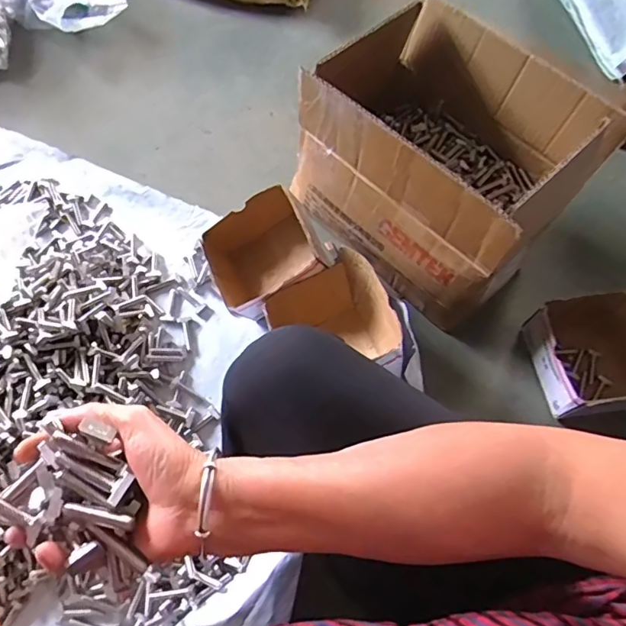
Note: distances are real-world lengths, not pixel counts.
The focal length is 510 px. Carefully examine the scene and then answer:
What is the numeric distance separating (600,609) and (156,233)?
726mm

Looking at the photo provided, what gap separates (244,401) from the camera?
38.4 centimetres

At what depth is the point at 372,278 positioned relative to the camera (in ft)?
2.275

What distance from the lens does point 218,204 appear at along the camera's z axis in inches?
33.89

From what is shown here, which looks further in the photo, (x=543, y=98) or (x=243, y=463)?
(x=543, y=98)

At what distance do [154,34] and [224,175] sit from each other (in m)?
0.410

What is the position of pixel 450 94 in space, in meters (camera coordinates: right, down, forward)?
(0.201, -0.323, 0.766)

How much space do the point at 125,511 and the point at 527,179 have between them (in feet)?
2.364

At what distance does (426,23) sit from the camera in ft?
2.357

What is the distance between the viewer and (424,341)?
76.4 centimetres

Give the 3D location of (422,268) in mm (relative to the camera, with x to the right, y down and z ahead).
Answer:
(149, -62, 715)

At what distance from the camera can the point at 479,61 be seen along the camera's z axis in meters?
0.696

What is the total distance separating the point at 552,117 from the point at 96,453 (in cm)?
65.7

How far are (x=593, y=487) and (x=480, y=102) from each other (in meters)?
0.610

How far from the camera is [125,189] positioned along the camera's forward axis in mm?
845

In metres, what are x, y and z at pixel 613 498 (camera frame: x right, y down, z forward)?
(0.153, 0.095, 0.277)

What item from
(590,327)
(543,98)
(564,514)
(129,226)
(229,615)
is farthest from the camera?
(129,226)

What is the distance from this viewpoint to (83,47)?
38.90 inches

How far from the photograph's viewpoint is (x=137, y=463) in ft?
0.993

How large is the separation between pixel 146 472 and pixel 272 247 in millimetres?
494

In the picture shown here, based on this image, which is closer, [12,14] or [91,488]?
[91,488]

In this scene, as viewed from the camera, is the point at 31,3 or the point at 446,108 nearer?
the point at 446,108

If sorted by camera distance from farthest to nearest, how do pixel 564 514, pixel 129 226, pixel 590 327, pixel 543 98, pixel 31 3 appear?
pixel 31 3 → pixel 129 226 → pixel 590 327 → pixel 543 98 → pixel 564 514
